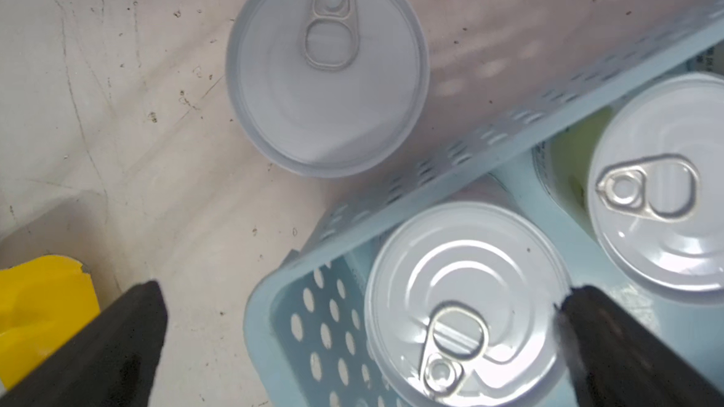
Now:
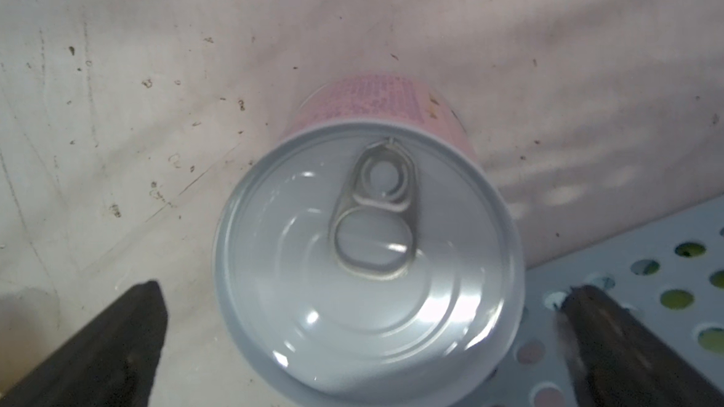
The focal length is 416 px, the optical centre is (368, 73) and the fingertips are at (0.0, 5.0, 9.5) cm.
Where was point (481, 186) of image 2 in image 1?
[400, 5]
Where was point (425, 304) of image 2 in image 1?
[366, 89]
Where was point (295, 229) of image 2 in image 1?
[279, 43]
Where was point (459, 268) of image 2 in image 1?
[388, 60]
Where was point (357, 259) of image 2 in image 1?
[320, 59]
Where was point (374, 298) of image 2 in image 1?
[333, 88]
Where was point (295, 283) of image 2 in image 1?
[283, 84]
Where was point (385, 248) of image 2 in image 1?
[338, 49]
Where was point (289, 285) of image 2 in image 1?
[279, 86]
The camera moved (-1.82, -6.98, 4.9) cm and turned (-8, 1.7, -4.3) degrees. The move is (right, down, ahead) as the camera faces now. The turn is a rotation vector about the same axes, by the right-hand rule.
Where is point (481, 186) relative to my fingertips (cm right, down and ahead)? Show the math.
Match in image 1: (400, 5)
Lens distortion: small
With the camera's turn undone = (400, 5) rotated by (8, -1.7, 4.3) degrees = (396, -54)
Parallax in y = -54 - 186 = -240 px
Pixels from centre = -54 - 73 = -127 px
Depth = (focal length · move down - pixels from centre · move ahead) / parallax = (416 · (-6.98) - (-127) · 4.9) / (-240) = (-2903.68 - (-622.3)) / (-240) = -2281.38 / (-240) = 9.5 cm
Right of the camera ≈ 2.6 cm
Down from the camera ≈ 2.4 cm
From the fingertips = (right, down, depth) - fingertips = (2.6, 2.4, 9.5) - (0.0, 5.0, 9.5) = (2.6, -2.6, 0.0) cm
Between the fingers? no
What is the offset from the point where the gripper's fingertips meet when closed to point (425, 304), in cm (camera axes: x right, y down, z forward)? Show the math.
Match in image 1: (366, 89)
Lens distortion: small
With the camera's turn undone = (366, 89) rotated by (8, -1.7, 4.3) degrees = (355, 30)
Parallax in y = 30 - 304 = -274 px
Pixels from centre = 30 - 73 = -43 px
Depth = (focal length · move down - pixels from centre · move ahead) / parallax = (416 · (-6.98) - (-43) · 4.9) / (-274) = (-2903.68 - (-210.7)) / (-274) = -2692.98 / (-274) = 9.8 cm
Right of the camera ≈ 1.3 cm
Down from the camera ≈ 5.1 cm
From the fingertips = (right, down, depth) - fingertips = (1.3, 5.1, 9.8) - (0.0, 5.0, 9.5) = (1.3, 0.1, 0.3) cm
Between the fingers? yes
